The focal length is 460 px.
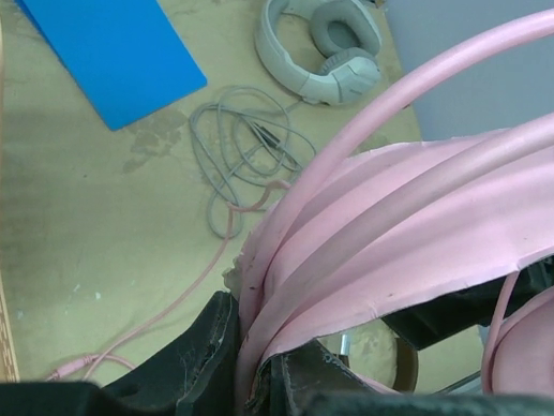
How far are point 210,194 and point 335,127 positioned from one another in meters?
0.27

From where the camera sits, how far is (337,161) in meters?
0.10

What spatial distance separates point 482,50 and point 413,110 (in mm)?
839

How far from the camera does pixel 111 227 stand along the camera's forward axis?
19.46 inches

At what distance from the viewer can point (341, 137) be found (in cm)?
9.5

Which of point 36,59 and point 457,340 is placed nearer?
point 36,59

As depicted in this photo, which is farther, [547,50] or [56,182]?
[547,50]

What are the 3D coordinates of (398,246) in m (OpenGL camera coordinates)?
(0.024, -0.008, -0.091)

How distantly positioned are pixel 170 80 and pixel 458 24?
21.52 inches

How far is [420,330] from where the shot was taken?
12.55 inches

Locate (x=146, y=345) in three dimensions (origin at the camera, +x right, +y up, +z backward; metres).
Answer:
(-0.137, -0.144, -0.478)

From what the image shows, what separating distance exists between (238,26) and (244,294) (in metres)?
0.65

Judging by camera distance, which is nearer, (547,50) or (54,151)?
(54,151)

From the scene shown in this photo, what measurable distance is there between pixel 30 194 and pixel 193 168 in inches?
7.31

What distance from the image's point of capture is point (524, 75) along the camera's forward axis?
74.0 centimetres

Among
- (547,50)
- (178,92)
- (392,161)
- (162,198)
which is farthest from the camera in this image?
(547,50)

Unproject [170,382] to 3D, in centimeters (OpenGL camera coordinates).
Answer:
(-1.8, -2.9, -7.5)

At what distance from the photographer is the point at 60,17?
52.2cm

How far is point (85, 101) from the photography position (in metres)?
0.52

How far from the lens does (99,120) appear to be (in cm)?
52.2

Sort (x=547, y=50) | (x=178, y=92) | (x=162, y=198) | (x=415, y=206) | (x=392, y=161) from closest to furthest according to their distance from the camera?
(x=415, y=206), (x=392, y=161), (x=162, y=198), (x=178, y=92), (x=547, y=50)

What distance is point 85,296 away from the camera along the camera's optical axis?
0.46m

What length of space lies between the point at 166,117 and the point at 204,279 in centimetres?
20.4
